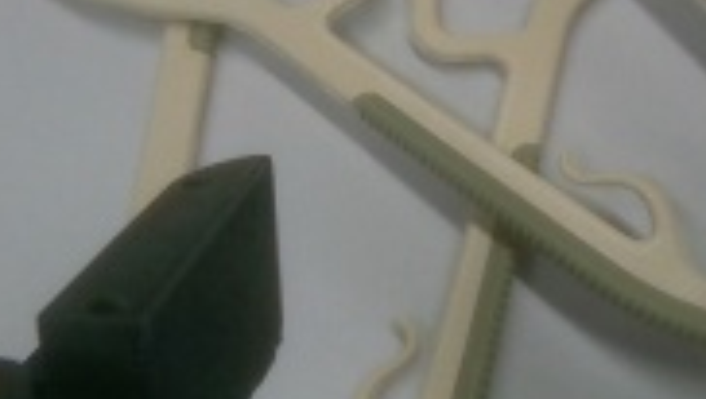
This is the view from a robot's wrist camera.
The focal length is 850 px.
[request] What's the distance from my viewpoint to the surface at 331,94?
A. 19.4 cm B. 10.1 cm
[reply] A.
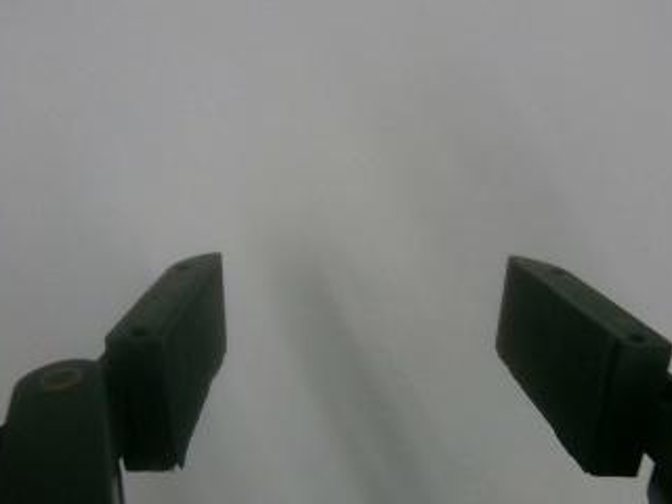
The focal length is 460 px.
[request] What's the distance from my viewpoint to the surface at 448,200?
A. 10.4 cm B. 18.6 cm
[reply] B.
